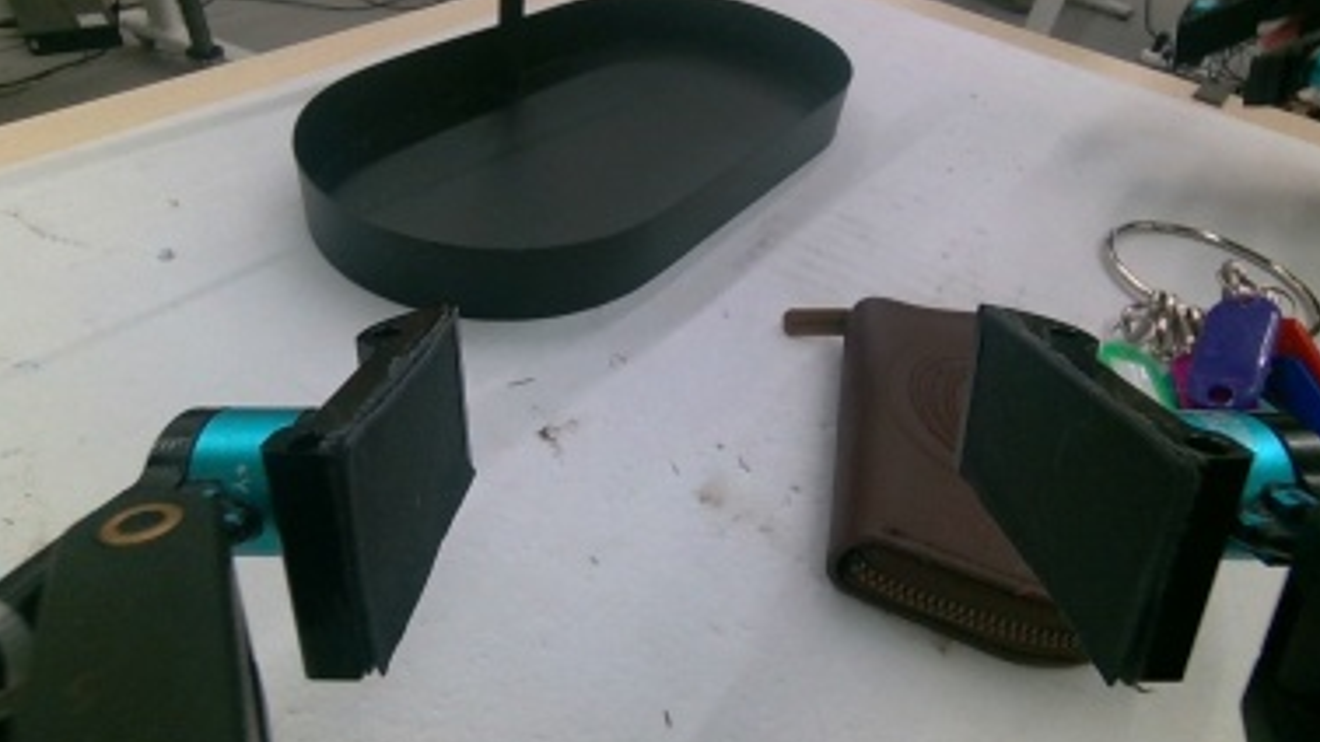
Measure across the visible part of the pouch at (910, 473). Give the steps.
Physical size ~ 10.5 cm
Edge pixels: (856, 306), (964, 639)
Size in pixels = sqrt((964 - 856)**2 + (639 - 306)**2) = 350 px
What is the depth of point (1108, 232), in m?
0.355
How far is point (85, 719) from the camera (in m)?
0.045
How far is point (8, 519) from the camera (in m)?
0.186
